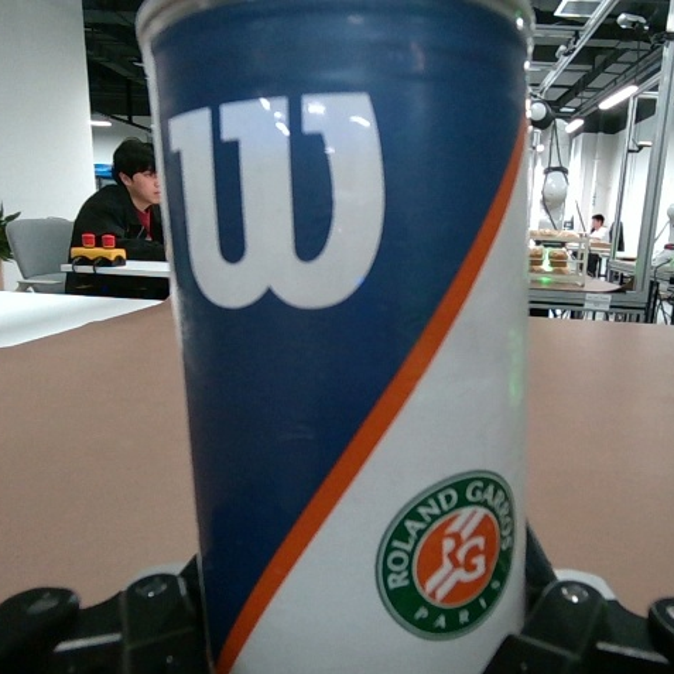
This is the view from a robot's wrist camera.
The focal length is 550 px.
The Euclidean distance from the gripper fingertips to the can at <342, 137> is 126 millimeters.
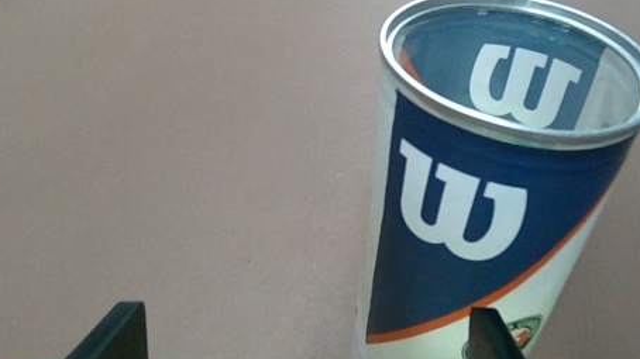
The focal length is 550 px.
The Euclidean distance from the gripper fingertips to the Wilson ball can at <518, 97> is 107 millimeters.
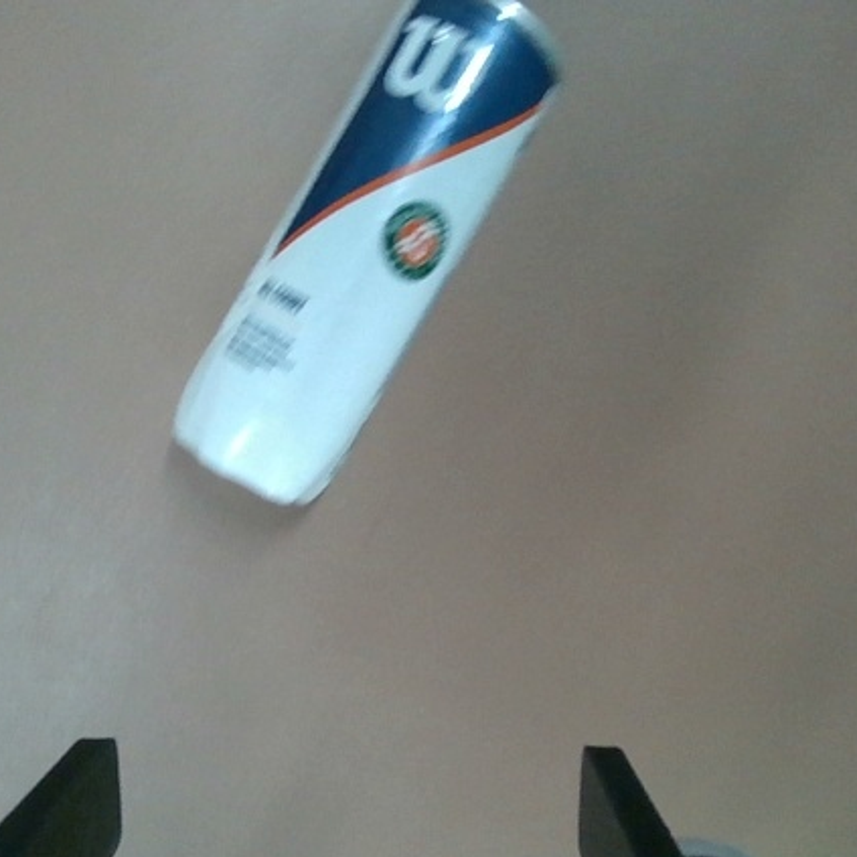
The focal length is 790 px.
The Euclidean distance from the gripper fingertips to the can at <454, 92> is 256 millimeters.
